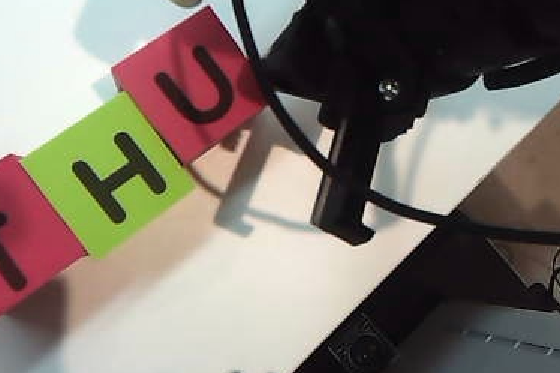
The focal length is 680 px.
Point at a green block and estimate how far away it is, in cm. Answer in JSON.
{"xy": [110, 176], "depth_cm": 28.5}
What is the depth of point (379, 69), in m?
0.233
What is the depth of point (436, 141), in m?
0.374
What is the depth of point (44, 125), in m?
0.328
